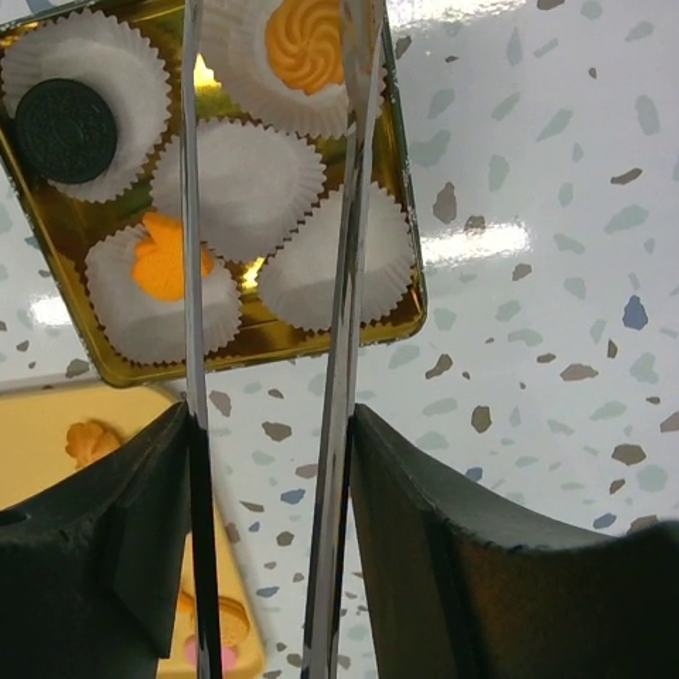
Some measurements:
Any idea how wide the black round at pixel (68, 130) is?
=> ~0.044 m
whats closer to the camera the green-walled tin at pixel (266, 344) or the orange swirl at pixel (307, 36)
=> the orange swirl
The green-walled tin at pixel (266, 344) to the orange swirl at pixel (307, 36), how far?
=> ~0.142 m
